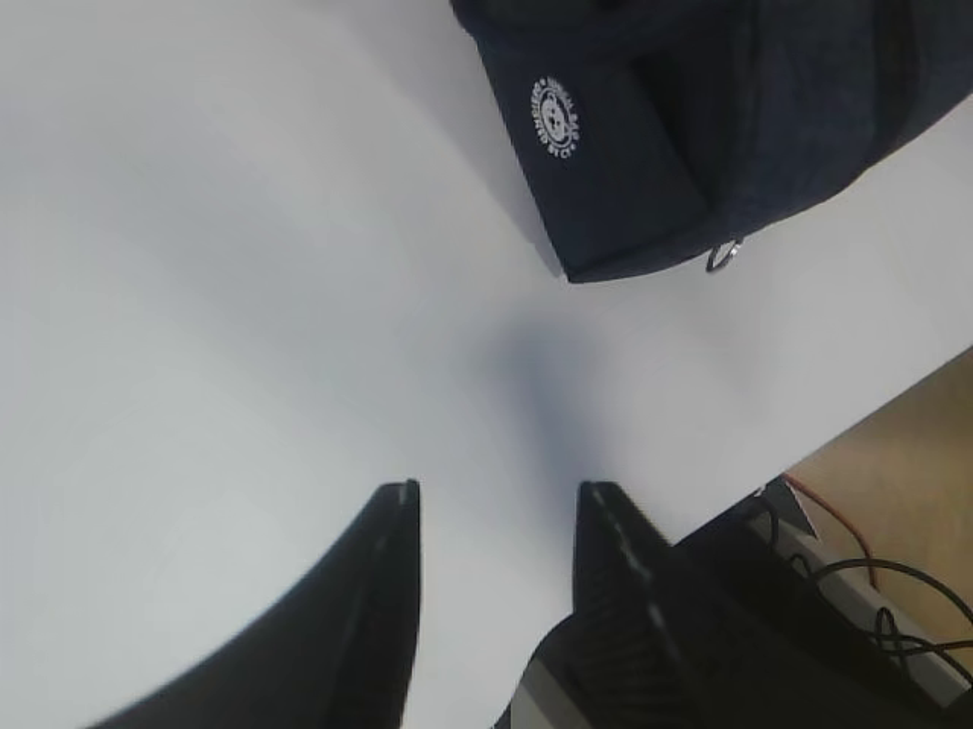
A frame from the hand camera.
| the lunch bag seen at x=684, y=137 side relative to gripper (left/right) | Right. |
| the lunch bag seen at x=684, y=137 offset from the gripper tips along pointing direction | 0.166m. |
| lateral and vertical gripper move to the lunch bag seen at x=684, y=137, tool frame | Right by 0.064m, up by 0.048m. |
